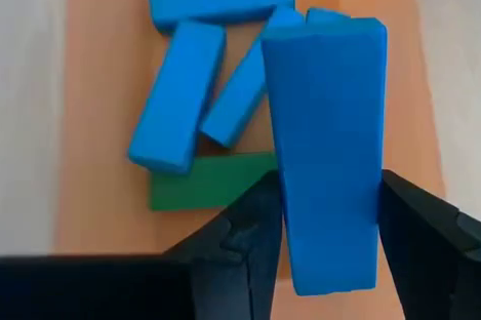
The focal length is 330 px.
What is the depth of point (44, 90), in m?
0.17
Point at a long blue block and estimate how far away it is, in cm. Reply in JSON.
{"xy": [324, 57], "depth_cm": 7.7}
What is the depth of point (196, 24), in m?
0.16
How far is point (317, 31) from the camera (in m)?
0.08
